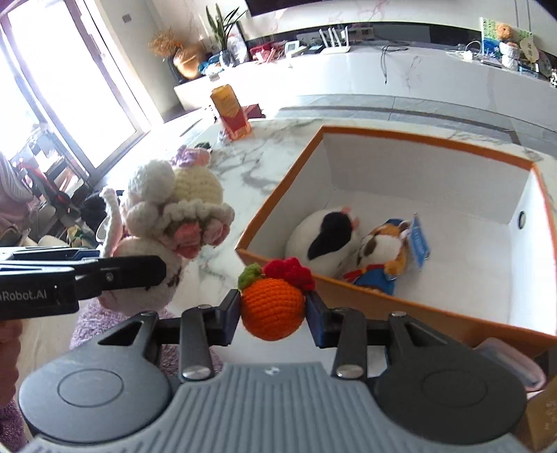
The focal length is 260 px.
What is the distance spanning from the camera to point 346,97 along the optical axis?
159.2cm

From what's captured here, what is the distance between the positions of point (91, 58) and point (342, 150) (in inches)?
125.23

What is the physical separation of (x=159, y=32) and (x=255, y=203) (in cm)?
295.5

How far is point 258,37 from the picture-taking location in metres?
1.791

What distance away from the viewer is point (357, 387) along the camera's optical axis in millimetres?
49

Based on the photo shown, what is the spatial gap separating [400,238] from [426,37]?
1916 millimetres

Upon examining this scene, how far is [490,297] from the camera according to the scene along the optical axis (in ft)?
0.725

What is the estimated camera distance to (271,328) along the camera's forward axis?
0.109 metres

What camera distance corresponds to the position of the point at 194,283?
383 mm

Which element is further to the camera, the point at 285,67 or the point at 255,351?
the point at 285,67

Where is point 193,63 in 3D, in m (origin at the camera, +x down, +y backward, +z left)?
(-1.692, -2.111, 0.805)

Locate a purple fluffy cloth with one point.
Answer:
(94, 324)

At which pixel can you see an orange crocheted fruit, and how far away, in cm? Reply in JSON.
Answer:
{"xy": [273, 307], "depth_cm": 11.0}

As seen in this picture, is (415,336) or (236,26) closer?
(415,336)

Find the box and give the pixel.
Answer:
[435,320]

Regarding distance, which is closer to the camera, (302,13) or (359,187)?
(359,187)

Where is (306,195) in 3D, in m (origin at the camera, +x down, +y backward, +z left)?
(-0.049, -0.338, -0.043)

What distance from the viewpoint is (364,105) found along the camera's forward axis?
4.778 feet

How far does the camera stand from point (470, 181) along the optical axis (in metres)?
0.278

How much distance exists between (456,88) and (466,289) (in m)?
1.587
